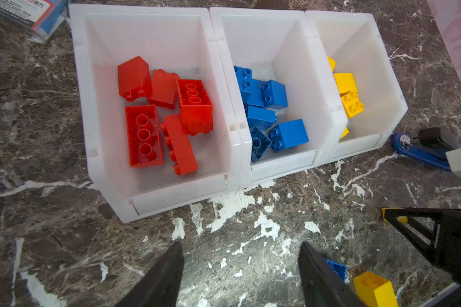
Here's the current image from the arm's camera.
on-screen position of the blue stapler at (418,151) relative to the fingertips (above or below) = Above
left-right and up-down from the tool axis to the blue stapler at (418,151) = Right: 339 millimeters, then down: 55 millimeters
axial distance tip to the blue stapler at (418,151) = 225 millimeters
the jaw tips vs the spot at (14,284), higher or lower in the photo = Higher
